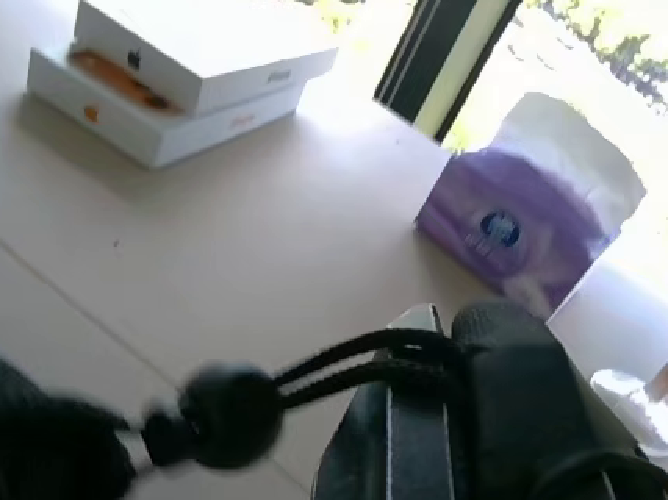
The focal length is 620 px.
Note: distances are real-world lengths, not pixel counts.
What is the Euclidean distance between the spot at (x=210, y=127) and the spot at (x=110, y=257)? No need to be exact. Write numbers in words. Thirteen centimetres.
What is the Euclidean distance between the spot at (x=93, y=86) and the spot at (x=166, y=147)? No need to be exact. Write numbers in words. Five centimetres.
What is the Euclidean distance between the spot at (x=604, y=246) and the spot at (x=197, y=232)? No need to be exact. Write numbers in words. Twenty-four centimetres.
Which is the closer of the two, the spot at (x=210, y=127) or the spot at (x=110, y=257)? The spot at (x=110, y=257).
